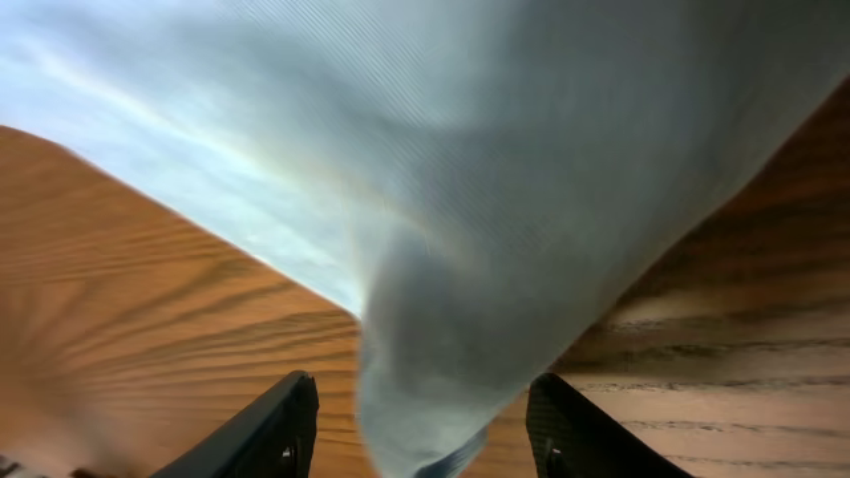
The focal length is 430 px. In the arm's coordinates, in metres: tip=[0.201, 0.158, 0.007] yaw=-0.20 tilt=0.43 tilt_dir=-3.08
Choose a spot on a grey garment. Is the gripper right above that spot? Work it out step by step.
Grey garment: pixel (458, 154)
Spot straight below the gripper: (459, 323)
Error right in the picture ≈ -0.002 m
Error up in the picture ≈ 0.046 m
Picture right, in the arm's axes = (cos(yaw), sin(yaw)) = (cos(-0.20), sin(-0.20)) = (0.980, -0.199)
Picture up, in the arm's axes = (-sin(yaw), cos(yaw)) = (0.199, 0.980)
Move = error right × picture right + error up × picture up = -0.002 × (0.980, -0.199) + 0.046 × (0.199, 0.980) = (0.007, 0.045) m
New position = tip + move = (0.201, 0.158) + (0.007, 0.045) = (0.208, 0.203) m
Length of the move = √(0.007² + 0.045²) = 0.046 m
Lined up (within 0.02 m)? 0.046 ≥ 0.02, so no
